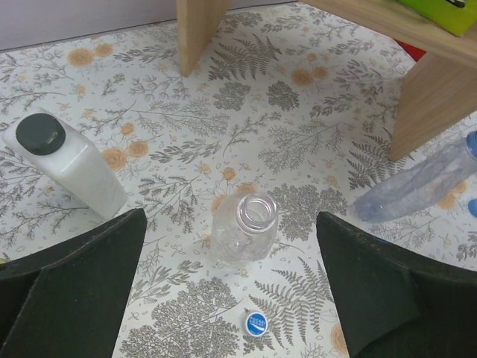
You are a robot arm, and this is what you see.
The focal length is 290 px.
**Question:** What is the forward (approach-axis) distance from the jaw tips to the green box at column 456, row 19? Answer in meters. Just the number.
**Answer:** 0.233

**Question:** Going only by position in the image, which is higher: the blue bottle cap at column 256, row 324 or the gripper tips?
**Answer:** the gripper tips

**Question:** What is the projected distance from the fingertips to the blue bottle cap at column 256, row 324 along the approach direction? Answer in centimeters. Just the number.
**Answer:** 1.5

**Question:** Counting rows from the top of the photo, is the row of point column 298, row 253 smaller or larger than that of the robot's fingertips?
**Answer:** larger

